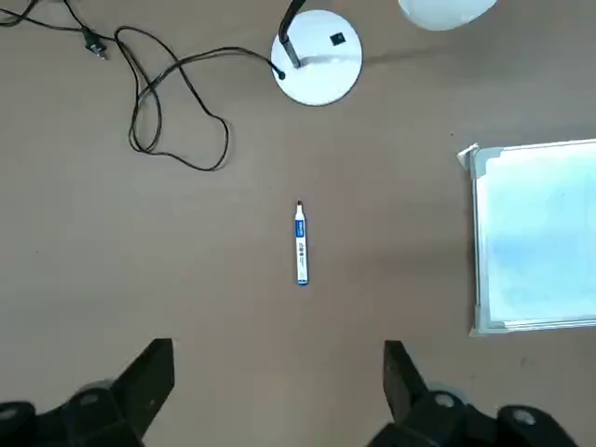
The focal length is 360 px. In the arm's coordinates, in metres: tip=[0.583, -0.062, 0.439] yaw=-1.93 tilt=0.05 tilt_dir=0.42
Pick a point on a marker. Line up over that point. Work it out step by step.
Marker: pixel (299, 221)
Going straight down, the gripper lands at: (308, 235)
Error right in the image ≈ -0.014 m
Error up in the image ≈ 0.024 m
Image right, in the arm's axes = (cos(yaw), sin(yaw)) = (cos(-1.93), sin(-1.93)) = (-0.352, -0.936)
Image up, in the arm's axes = (-sin(yaw), cos(yaw)) = (0.936, -0.352)
Move = error right · image right + error up · image up = -0.014 · (-0.352, -0.936) + 0.024 · (0.936, -0.352) = (0.027, 0.005) m
Target = tip + move = (0.583, -0.062) + (0.027, 0.005) = (0.610, -0.057) m
Distance to move = √(0.027² + 0.005²) = 0.027 m
Already lined up (within 0.02 m)? 0.027 ≥ 0.02, so no
